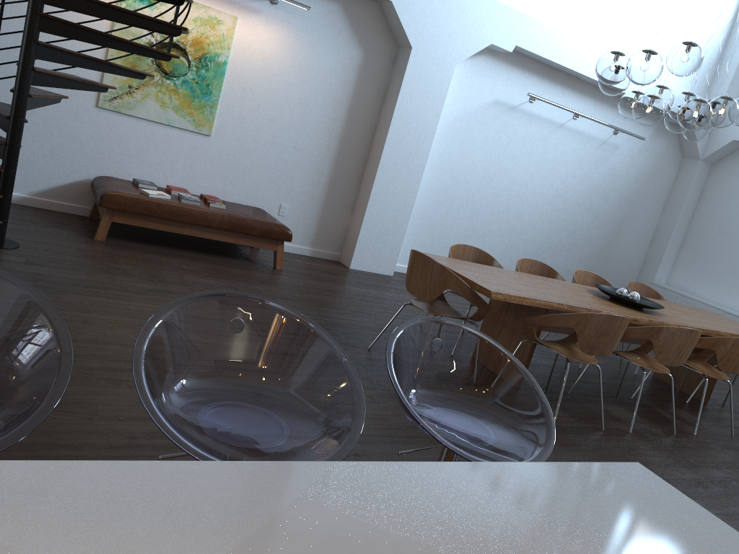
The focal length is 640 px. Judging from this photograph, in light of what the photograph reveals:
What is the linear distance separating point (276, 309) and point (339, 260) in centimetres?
609

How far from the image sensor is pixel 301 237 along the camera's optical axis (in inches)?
291

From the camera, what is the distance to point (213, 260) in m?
6.04

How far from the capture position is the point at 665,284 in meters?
9.93

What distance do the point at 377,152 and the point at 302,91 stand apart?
1.08 m

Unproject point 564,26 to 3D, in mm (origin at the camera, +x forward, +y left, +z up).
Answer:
(8089, -2467, 3170)

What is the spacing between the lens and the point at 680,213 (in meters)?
9.68

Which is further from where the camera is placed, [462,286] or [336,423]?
[462,286]

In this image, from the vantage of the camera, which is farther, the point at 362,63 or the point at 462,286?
the point at 362,63

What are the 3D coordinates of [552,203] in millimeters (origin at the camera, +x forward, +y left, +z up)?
(8899, -2544, 1029)

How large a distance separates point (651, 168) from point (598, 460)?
22.5ft

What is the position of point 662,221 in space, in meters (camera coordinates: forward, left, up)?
(9.93, -4.54, 0.87)

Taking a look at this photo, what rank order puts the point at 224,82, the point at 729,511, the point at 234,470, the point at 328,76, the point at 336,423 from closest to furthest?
the point at 234,470
the point at 336,423
the point at 729,511
the point at 224,82
the point at 328,76

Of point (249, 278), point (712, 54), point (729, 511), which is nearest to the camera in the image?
point (729, 511)

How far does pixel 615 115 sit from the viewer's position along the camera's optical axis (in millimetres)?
8910

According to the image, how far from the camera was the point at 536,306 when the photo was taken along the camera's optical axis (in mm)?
4403

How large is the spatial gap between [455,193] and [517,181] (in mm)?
974

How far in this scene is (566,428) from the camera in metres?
4.32

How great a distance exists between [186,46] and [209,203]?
1.55 m

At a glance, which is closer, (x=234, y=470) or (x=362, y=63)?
(x=234, y=470)

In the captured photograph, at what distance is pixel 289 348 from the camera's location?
1.61 m

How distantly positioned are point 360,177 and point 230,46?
6.68 feet

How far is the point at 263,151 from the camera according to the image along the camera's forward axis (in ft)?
22.6
